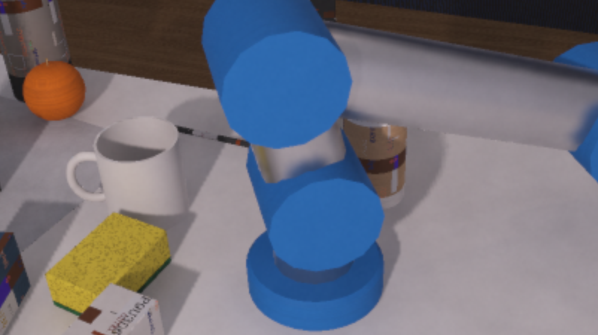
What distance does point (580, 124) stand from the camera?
2.218ft

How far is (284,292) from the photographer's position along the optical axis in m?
0.68

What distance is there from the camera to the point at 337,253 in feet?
2.15

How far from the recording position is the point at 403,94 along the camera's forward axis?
0.61 metres

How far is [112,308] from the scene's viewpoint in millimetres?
653

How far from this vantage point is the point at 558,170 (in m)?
0.87

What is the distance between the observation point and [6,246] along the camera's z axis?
69.6cm
